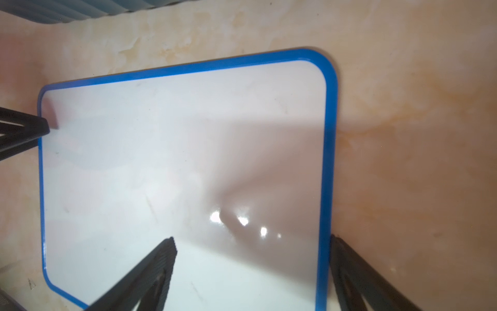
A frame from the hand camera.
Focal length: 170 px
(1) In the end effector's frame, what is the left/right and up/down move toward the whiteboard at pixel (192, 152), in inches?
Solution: 1.6 in to the left; 1.2 in up
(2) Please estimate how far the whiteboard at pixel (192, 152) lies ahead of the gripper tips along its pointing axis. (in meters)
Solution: Around 0.052 m
